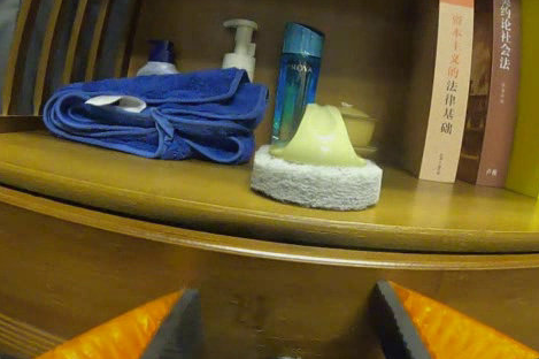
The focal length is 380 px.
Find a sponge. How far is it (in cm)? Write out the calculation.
Location: (313, 185)
Edges: (251, 170), (380, 189)
Size in pixels = sqrt((380 - 251)^2 + (189 - 170)^2) = 130 px
Real size ≈ 7.7 cm
Distance from the camera = focal length * real size / size in pixels = 380 * 7.7 / 130 = 22.5 cm
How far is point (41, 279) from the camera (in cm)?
15.4
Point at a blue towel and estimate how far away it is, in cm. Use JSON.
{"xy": [200, 116], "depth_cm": 30.9}
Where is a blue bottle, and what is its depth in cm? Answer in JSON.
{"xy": [302, 47], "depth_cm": 48.5}
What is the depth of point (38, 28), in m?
0.323
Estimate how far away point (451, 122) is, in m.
0.375
